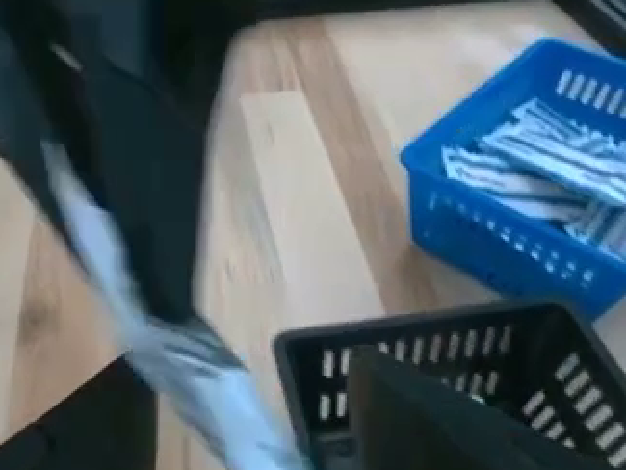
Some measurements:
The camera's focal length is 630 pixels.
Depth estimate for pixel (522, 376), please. About 258 mm from the camera.
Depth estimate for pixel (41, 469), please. About 59 mm from the camera.
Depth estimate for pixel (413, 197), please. About 312 mm from the camera.
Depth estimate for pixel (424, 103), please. About 437 mm from the camera.
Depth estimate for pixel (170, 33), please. About 113 mm from the camera.
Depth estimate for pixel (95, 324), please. About 281 mm from the camera.
